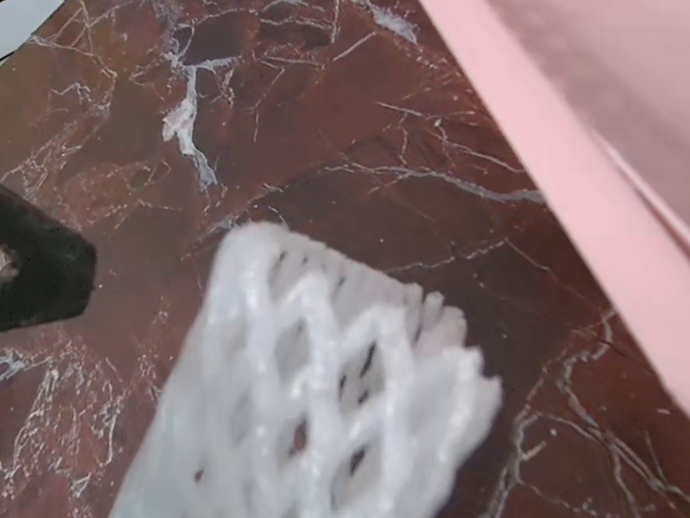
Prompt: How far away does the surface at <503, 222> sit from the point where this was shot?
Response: 0.204 metres

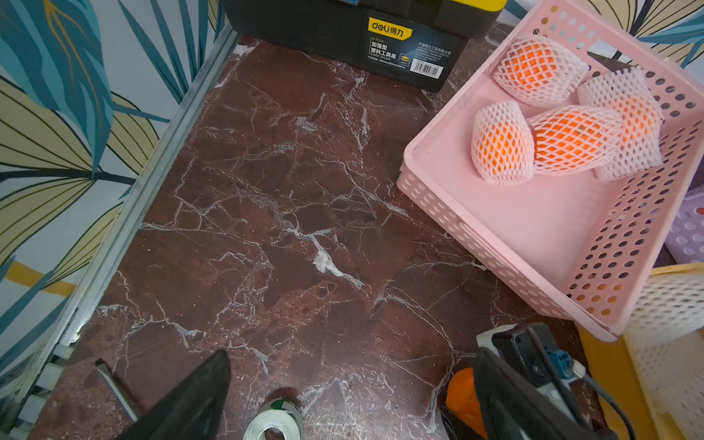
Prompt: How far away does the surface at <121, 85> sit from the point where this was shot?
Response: 0.302 metres

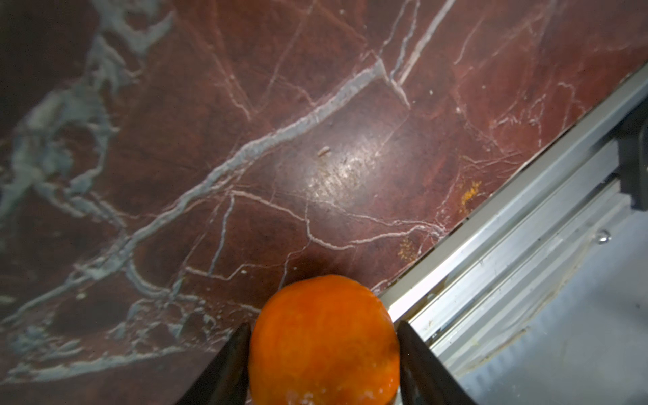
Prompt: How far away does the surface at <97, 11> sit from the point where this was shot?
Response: 0.064 metres

